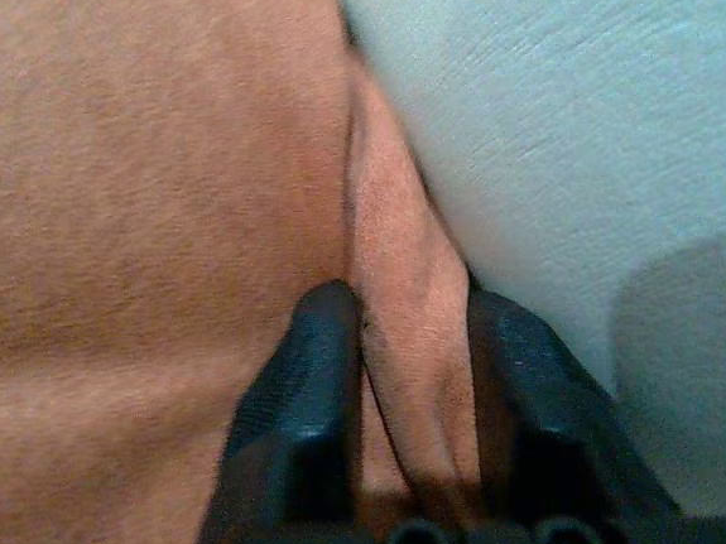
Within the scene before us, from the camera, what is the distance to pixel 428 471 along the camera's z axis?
87 mm

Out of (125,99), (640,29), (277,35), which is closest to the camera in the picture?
(640,29)

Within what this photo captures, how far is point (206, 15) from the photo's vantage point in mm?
92

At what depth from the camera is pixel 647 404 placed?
0.08m

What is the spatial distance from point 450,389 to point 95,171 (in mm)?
68

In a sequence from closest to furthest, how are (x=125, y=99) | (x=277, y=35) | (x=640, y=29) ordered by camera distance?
(x=640, y=29) < (x=125, y=99) < (x=277, y=35)

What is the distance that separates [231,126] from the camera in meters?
0.09

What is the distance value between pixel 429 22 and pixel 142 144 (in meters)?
0.06

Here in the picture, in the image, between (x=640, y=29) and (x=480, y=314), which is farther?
(x=480, y=314)

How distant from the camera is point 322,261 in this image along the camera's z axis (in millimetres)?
100

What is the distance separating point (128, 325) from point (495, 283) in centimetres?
6.4

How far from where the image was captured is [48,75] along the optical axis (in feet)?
0.25

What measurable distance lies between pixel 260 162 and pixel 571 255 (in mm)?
56

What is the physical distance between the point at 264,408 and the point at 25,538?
1.31 inches

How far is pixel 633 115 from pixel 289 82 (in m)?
0.06

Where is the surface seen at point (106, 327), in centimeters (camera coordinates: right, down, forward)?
(-3.8, 0.8, 7.6)

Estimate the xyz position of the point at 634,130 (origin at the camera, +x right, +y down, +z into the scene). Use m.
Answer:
(0.035, -0.018, 0.064)

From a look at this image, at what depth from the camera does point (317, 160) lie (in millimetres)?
102

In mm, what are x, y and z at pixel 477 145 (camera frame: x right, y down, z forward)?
(20, -22, 90)

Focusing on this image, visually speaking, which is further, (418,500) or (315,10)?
(315,10)

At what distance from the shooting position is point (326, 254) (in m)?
0.10

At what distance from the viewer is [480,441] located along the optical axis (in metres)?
0.09

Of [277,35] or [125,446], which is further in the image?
[277,35]
